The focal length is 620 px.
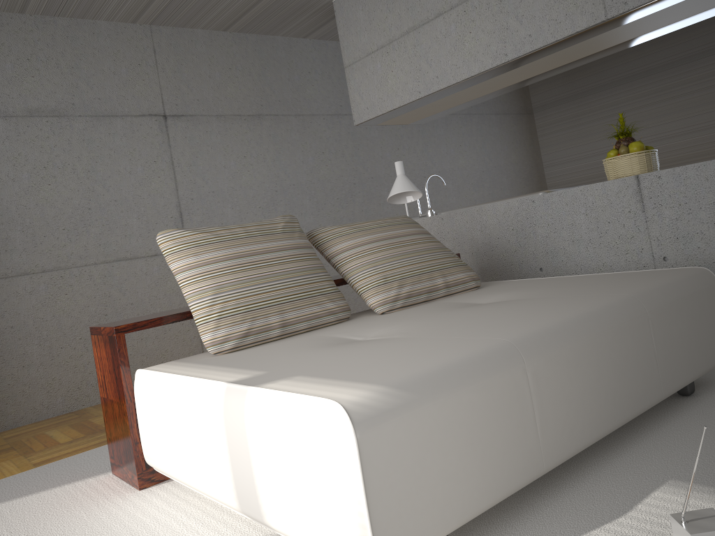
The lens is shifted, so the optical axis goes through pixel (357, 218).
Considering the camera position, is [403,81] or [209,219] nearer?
[403,81]

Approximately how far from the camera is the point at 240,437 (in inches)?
74.6

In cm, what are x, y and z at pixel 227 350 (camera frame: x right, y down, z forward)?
(-56, 57, 266)

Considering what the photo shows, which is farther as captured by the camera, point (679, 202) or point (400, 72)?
point (400, 72)

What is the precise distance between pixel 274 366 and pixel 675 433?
1499 millimetres

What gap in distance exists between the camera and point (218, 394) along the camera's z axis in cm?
202

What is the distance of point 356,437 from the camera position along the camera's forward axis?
1.47 metres

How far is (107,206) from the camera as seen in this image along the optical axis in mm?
5091

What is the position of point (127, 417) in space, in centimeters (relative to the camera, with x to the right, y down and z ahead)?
(-100, 87, 269)

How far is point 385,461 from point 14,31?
15.7ft

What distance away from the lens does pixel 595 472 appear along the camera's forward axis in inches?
81.4

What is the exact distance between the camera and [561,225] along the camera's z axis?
409cm

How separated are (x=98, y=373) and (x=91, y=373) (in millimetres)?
2103

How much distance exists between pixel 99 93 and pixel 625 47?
13.7 feet

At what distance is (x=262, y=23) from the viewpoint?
5951 mm

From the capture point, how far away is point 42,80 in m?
4.92

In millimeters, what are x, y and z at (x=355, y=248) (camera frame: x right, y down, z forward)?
(-9, 163, 3344)

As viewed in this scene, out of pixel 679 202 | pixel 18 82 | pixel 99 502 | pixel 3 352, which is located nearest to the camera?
pixel 99 502

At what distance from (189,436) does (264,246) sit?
41.2 inches

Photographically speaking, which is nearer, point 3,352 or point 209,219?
point 3,352

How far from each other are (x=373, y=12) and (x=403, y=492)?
449 centimetres

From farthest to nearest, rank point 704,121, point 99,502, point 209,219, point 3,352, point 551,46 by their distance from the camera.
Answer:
point 704,121, point 209,219, point 3,352, point 551,46, point 99,502

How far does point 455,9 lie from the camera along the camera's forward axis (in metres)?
4.59
